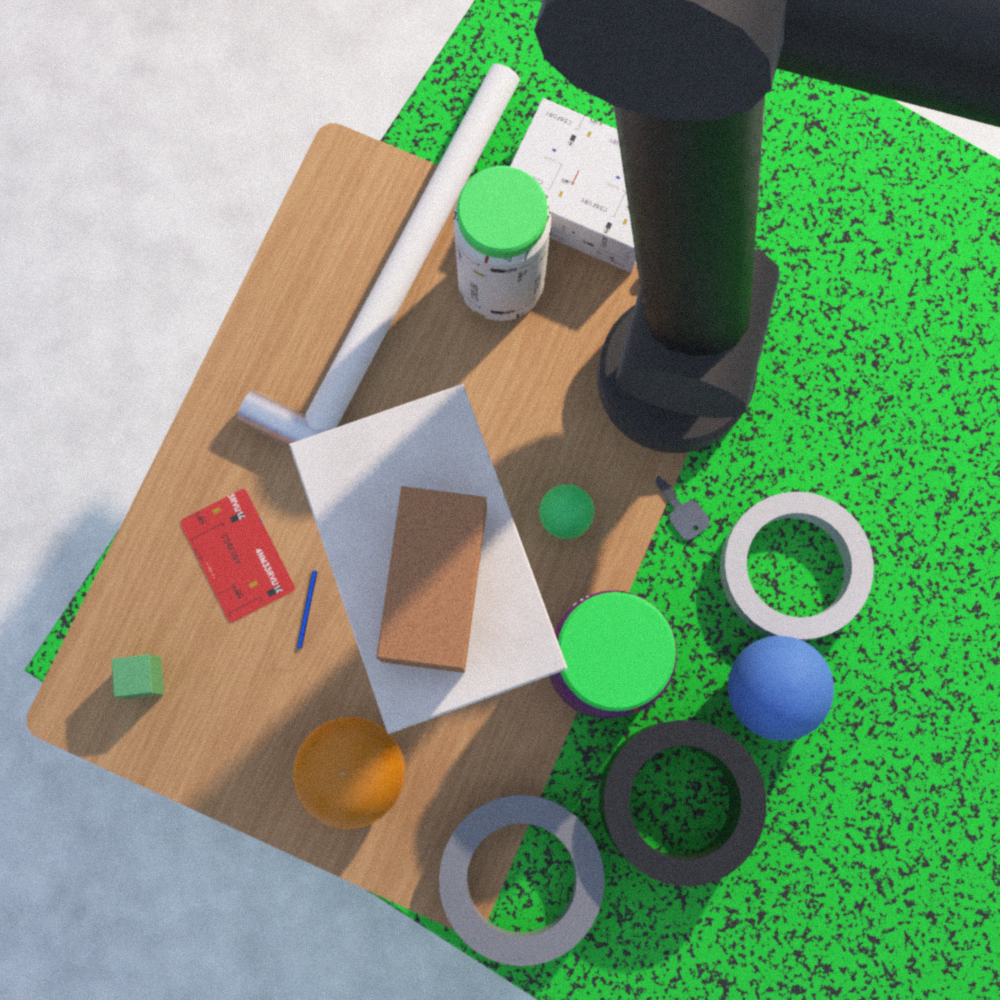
**Give the depth of the card at pixel (x=237, y=555) relative to the camera. Use cm.**
102.2

**Which one is closer to the lens, the spot at pixel (x=494, y=310) or the spot at pixel (x=639, y=106), in this image?**
spot at pixel (x=639, y=106)

**The jar at pixel (x=501, y=242) — depth? Use cm.**
91.0

